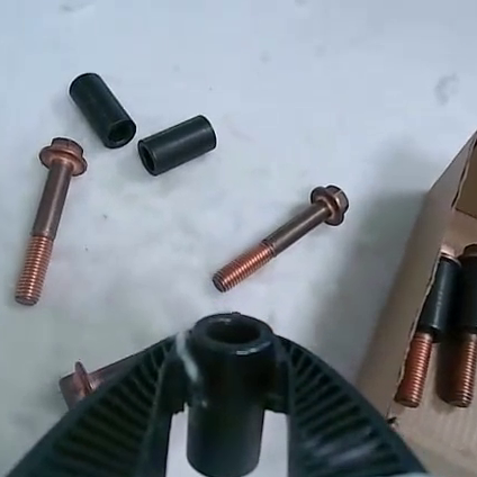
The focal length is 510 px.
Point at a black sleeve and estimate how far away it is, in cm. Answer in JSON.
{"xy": [232, 411], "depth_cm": 12.0}
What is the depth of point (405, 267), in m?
0.237
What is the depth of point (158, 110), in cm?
26.5
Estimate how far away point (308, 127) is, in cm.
28.1
